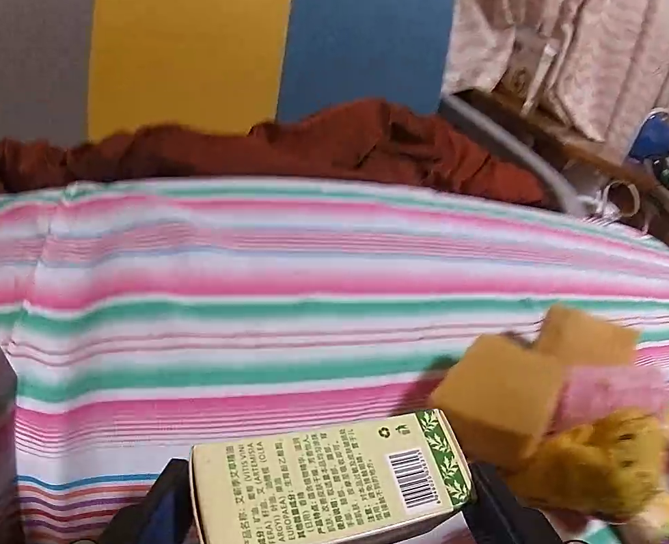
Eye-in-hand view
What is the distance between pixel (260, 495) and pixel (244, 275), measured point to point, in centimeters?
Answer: 18.6 centimeters
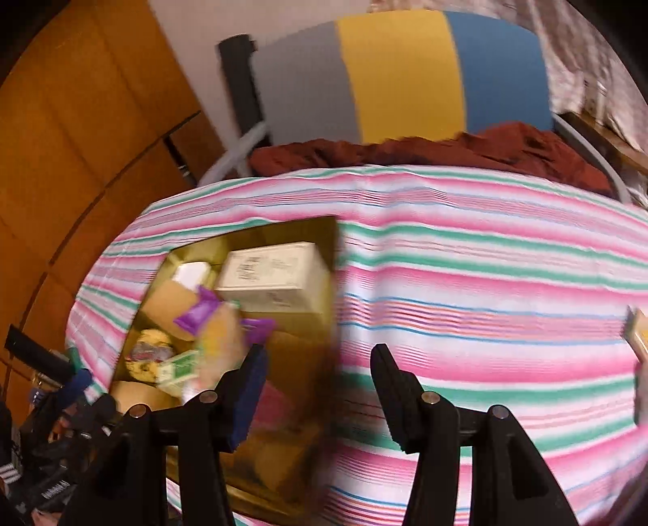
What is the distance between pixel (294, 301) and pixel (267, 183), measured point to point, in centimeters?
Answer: 30.4 centimeters
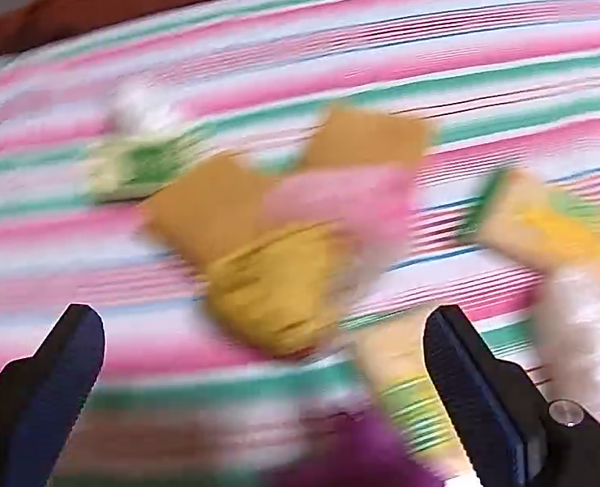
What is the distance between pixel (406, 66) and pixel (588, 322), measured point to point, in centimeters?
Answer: 22.2 centimeters
